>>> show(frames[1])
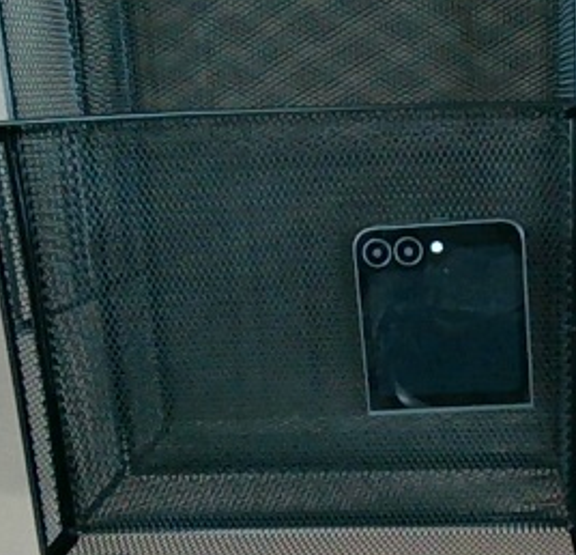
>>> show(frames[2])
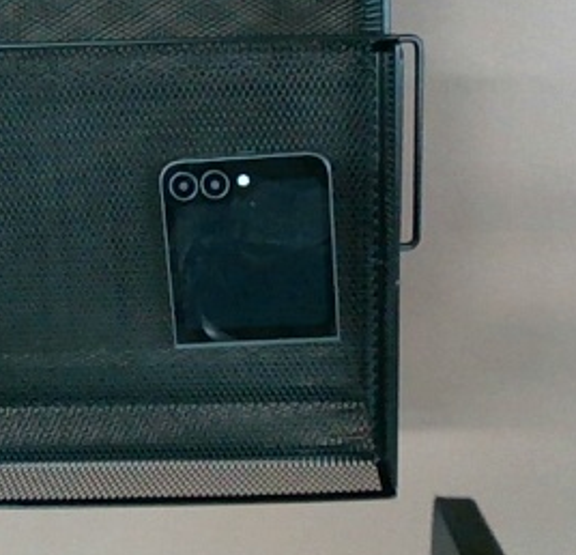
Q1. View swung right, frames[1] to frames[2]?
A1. yes

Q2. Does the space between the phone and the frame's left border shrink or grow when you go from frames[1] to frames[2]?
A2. shrink

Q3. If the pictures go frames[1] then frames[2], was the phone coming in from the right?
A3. yes

